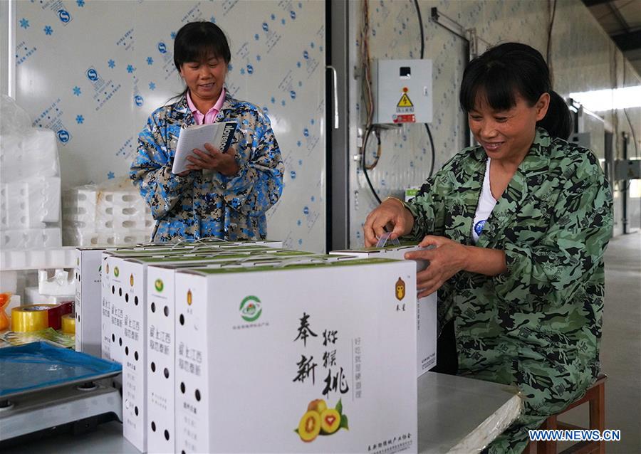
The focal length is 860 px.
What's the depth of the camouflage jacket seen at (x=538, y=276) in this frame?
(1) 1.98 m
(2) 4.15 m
(1) 1.98 m
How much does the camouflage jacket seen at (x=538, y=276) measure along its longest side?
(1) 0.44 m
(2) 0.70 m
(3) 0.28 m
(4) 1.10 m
(2) 0.70 m
